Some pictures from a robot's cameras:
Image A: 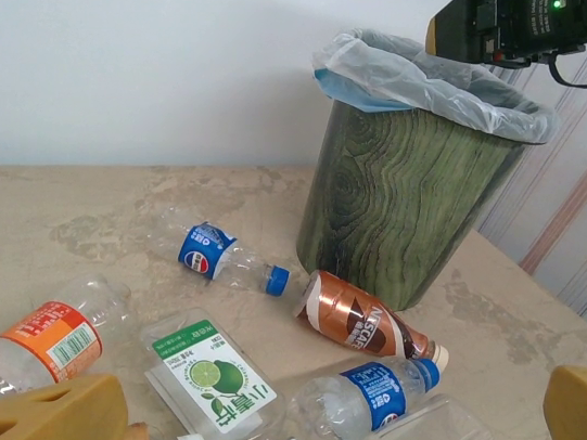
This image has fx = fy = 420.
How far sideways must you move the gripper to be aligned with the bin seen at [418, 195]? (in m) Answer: right 0.082 m
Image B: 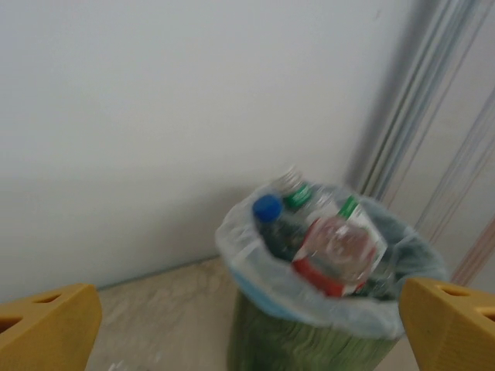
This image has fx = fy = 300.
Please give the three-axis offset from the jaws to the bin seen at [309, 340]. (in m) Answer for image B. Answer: right 0.065 m, then down 0.206 m, then forward 0.135 m
